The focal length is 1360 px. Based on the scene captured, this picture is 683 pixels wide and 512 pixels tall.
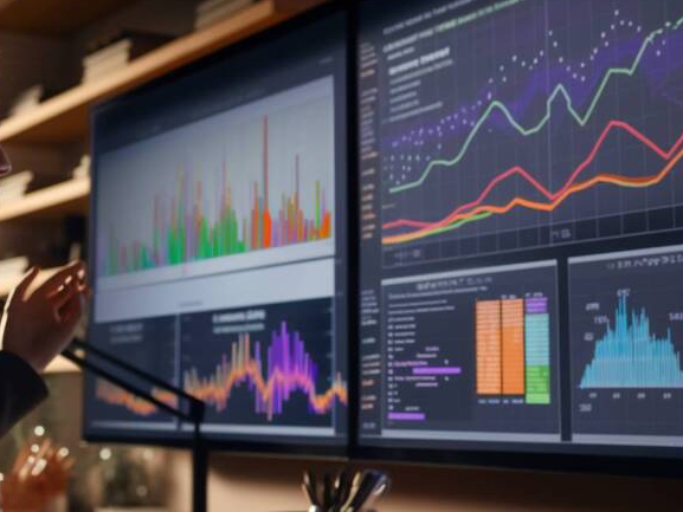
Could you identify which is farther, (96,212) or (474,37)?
(96,212)

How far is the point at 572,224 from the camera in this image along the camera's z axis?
167 cm

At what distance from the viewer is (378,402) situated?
198 cm

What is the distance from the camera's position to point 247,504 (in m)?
2.86

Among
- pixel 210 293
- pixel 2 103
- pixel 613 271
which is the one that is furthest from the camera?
pixel 2 103

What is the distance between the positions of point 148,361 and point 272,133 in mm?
587

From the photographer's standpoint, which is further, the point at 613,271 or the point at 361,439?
the point at 361,439

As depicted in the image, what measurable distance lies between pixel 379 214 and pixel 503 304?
0.32 m

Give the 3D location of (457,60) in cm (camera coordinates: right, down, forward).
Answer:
(16, -27, 187)

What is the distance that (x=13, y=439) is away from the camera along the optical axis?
3358mm

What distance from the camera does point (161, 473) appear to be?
326cm

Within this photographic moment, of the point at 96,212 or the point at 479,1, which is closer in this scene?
the point at 479,1

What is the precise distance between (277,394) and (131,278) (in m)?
0.59

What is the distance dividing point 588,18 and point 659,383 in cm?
46

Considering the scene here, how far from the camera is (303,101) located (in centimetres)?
220

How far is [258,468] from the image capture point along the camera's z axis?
2.84 m

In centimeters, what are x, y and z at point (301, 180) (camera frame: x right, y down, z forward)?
(-6, -12, 218)

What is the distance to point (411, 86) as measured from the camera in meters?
1.95

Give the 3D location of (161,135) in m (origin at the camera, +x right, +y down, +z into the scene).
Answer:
(-0.35, -0.23, 2.60)

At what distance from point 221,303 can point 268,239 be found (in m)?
0.20

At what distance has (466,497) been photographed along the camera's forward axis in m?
2.19

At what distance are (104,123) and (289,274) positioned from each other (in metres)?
0.80

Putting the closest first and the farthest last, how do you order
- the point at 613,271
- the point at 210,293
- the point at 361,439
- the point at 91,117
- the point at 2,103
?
the point at 613,271 → the point at 361,439 → the point at 210,293 → the point at 91,117 → the point at 2,103
